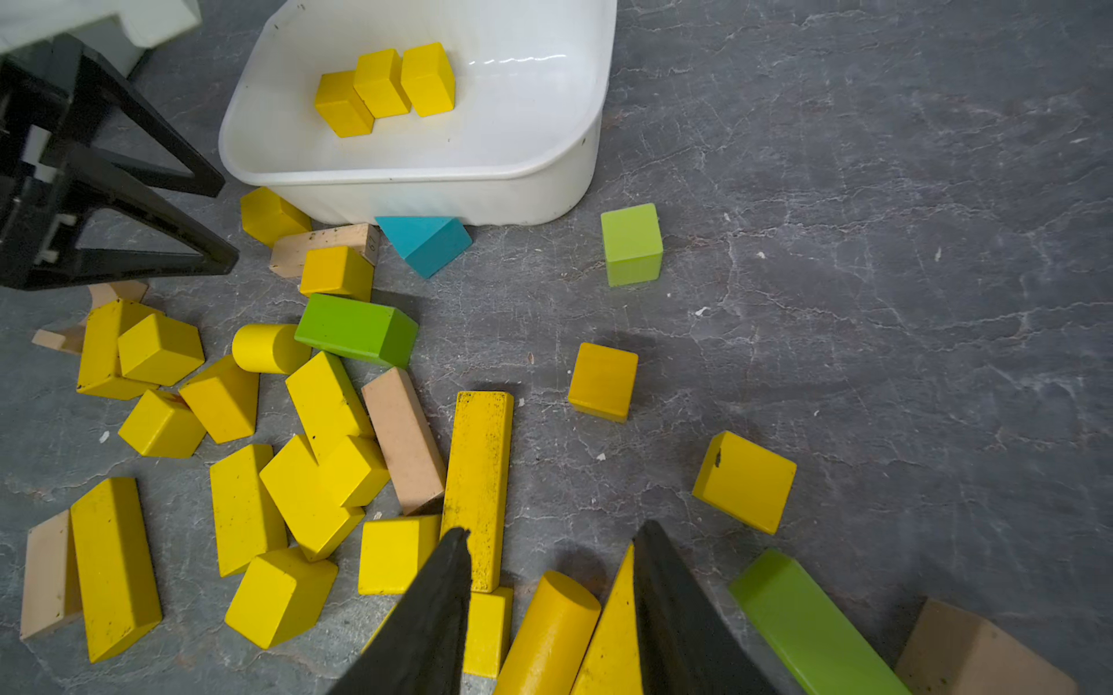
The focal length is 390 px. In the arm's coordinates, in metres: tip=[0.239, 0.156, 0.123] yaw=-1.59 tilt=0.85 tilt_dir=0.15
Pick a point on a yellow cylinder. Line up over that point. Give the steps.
Yellow cylinder: at (558, 626)
Where the gripper would land: (591, 528)
Offset right in the picture ≈ -0.012 m
Offset up in the picture ≈ -0.035 m
Picture right, in the arm's axes = (cos(yaw), sin(yaw)) = (cos(-1.59), sin(-1.59)) = (-0.019, -1.000)
Picture up, in the arm's axes = (-sin(yaw), cos(yaw)) = (1.000, -0.019)
Move = offset right · picture right + offset up · picture up = -0.012 · (-0.019, -1.000) + (-0.035) · (1.000, -0.019) = (-0.035, 0.013) m
New position = tip + move = (0.239, 0.156) + (-0.035, 0.013) = (0.204, 0.169) m
Length of the move = √((-0.035)² + 0.013²) = 0.037 m
Lined up already (within 0.02 m)? 0.037 ≥ 0.02, so no
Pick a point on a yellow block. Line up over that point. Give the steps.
Yellow block: at (106, 515)
Where the gripper would land: (591, 528)
Offset right in the picture ≈ -0.292 m
Offset up in the picture ≈ 0.001 m
Picture right, in the arm's axes = (cos(yaw), sin(yaw)) = (cos(-1.59), sin(-1.59)) = (-0.019, -1.000)
Picture up, in the arm's axes = (-sin(yaw), cos(yaw)) = (1.000, -0.019)
Move = offset right · picture right + offset up · picture up = -0.292 · (-0.019, -1.000) + 0.001 · (1.000, -0.019) = (0.007, 0.292) m
New position = tip + move = (0.239, 0.156) + (0.007, 0.292) = (0.246, 0.448) m
Length of the move = √(0.007² + 0.292²) = 0.292 m
Lined up already (within 0.02 m)? 0.292 ≥ 0.02, so no
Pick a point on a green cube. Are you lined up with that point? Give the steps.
Green cube: at (632, 230)
Where the gripper would land: (591, 528)
Offset right in the picture ≈ 0.030 m
Offset up in the picture ≈ 0.141 m
Picture right, in the arm's axes = (cos(yaw), sin(yaw)) = (cos(-1.59), sin(-1.59)) = (-0.019, -1.000)
Picture up, in the arm's axes = (-sin(yaw), cos(yaw)) = (1.000, -0.019)
Move = offset right · picture right + offset up · picture up = 0.030 · (-0.019, -1.000) + 0.141 · (1.000, -0.019) = (0.140, -0.033) m
New position = tip + move = (0.239, 0.156) + (0.140, -0.033) = (0.379, 0.123) m
Length of the move = √(0.140² + (-0.033)²) = 0.144 m
Lined up (within 0.02 m)? 0.144 ≥ 0.02, so no
